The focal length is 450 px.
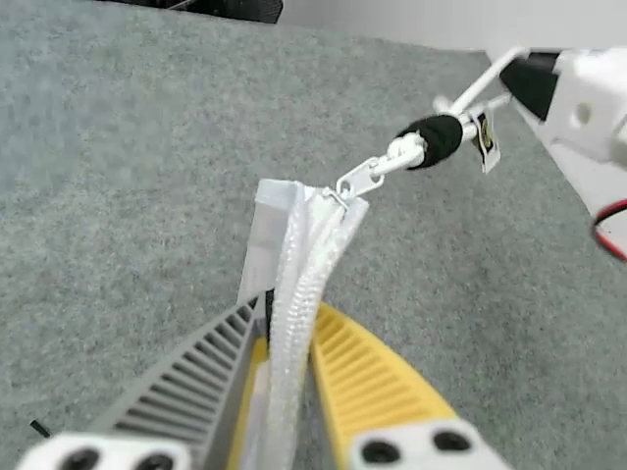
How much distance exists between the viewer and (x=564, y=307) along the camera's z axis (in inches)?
20.18

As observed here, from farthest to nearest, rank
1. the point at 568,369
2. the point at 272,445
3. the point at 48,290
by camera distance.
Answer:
the point at 568,369 → the point at 48,290 → the point at 272,445

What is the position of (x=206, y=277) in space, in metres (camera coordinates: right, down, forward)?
(-0.081, 0.032, 0.335)

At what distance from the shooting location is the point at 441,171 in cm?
55.2

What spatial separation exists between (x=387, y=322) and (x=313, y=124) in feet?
0.758

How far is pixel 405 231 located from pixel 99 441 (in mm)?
413

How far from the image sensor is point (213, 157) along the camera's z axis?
0.401 m

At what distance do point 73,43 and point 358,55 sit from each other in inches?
14.41

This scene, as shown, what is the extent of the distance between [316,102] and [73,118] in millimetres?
259

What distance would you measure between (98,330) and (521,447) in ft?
1.139

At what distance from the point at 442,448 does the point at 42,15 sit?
1.599 ft

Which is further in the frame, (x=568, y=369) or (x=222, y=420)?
(x=568, y=369)

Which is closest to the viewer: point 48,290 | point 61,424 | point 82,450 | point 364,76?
point 82,450

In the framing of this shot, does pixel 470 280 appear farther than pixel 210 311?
Yes

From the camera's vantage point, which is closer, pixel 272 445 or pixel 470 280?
pixel 272 445

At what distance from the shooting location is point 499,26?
0.710 m

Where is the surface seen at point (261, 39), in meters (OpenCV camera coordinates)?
(-0.063, -0.236, 0.538)

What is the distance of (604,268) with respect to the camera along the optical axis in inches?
23.57

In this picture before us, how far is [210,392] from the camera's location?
90 millimetres

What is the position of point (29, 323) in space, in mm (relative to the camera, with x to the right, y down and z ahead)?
(-171, 53, 267)

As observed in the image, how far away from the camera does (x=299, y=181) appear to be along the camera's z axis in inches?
17.08

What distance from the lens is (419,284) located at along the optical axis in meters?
0.431

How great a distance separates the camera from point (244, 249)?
36.3cm
